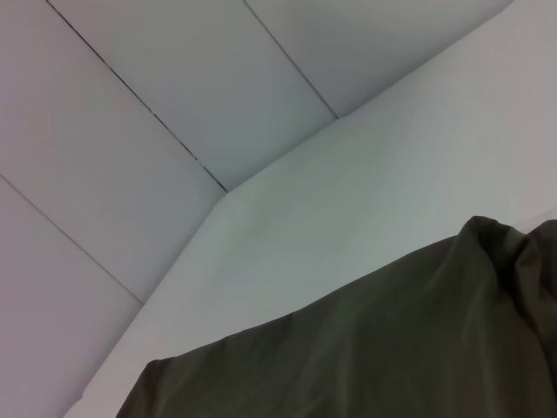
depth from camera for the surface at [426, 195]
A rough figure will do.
about 55 centimetres
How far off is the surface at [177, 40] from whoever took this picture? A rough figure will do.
about 112 centimetres
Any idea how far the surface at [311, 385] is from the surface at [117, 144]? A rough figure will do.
about 89 centimetres
